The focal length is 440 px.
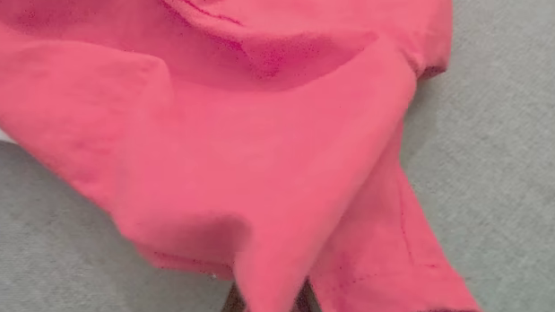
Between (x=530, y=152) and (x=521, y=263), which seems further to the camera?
(x=530, y=152)

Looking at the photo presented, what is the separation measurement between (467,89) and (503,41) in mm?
45

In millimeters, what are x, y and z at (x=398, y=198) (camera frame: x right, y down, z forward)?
(44, 16, 161)

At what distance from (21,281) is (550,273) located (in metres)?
0.211

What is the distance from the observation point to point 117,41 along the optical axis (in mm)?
218

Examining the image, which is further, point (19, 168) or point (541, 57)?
point (541, 57)

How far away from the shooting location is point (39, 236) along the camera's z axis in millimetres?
176

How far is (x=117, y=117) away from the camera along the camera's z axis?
7.15 inches

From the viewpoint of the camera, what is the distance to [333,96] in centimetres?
17.0

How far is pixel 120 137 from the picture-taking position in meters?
0.175

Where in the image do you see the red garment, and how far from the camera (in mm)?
(228, 86), 204 mm

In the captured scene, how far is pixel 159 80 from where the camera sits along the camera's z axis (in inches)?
7.46

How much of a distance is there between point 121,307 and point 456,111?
17.2 centimetres

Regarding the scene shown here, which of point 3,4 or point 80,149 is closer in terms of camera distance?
point 80,149

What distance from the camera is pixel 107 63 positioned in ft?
0.637

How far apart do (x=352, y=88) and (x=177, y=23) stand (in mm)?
97

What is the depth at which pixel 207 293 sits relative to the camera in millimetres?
163

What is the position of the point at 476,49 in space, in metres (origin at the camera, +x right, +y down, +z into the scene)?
(0.101, -0.053, 0.240)
